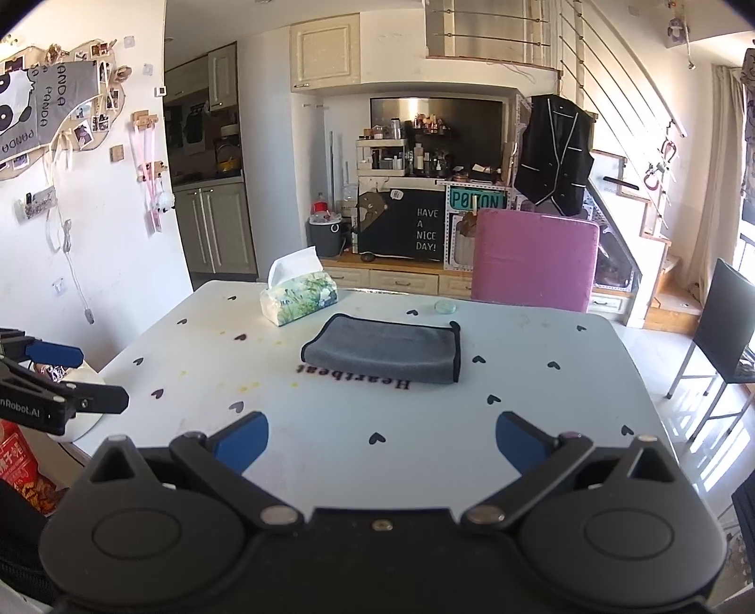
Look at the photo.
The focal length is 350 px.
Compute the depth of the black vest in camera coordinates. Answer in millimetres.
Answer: 1710 mm
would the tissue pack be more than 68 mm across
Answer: Yes
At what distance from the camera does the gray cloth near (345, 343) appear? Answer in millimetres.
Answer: 714 mm
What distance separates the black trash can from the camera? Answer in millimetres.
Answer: 2472 mm
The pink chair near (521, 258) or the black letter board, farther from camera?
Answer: The black letter board
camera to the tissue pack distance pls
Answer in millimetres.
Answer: 795 mm
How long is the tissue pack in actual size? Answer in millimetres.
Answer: 190 mm
